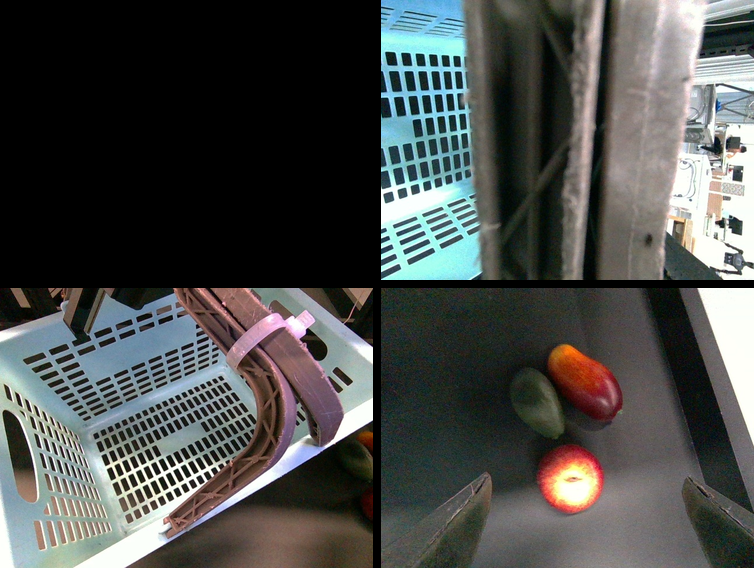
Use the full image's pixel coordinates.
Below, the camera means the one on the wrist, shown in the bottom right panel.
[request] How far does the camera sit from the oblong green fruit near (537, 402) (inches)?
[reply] approx. 11.6 inches
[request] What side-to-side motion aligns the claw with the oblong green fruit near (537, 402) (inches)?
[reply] 1.9 inches left
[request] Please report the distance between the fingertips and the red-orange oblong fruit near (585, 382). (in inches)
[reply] approx. 8.6 inches
